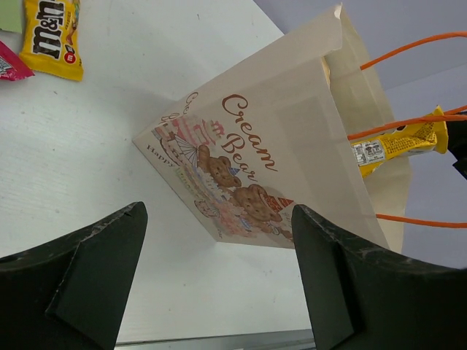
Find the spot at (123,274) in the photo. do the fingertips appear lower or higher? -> higher
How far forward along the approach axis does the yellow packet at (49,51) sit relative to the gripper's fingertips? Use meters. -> 0.223
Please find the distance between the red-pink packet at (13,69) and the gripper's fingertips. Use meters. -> 0.280
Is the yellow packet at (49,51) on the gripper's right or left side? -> left
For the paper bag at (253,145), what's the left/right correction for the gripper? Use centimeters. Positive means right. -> +2.9
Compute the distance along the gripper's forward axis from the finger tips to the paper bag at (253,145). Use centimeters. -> 11.7
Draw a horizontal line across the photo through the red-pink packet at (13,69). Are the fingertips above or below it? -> below
